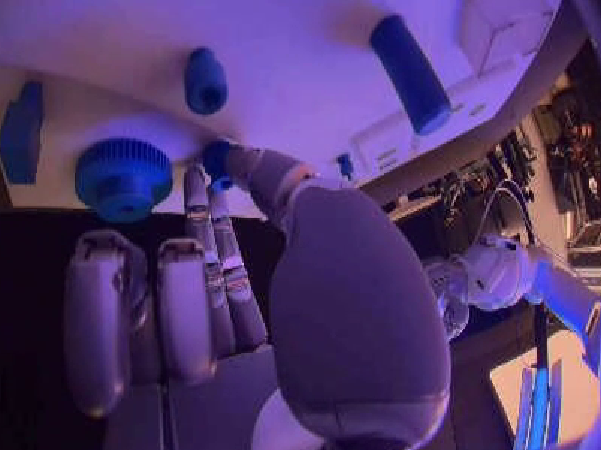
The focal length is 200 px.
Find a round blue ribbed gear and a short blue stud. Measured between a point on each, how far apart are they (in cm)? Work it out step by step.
Round blue ribbed gear: at (123, 175), depth: about 9.0 cm
Short blue stud: at (204, 79), depth: about 5.1 cm
Gap in the image plane: about 6.2 cm
Depth gap = 9.0 - 5.1 = 3.9 cm
Distance = sqrt(gap in the image plane^2 + depth gap^2) = sqrt(6.2^2 + 3.9^2) = 7.3 cm
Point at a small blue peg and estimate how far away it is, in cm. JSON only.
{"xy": [216, 154], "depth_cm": 11.9}
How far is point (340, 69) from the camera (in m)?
0.082
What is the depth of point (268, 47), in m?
0.064
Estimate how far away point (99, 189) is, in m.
0.089
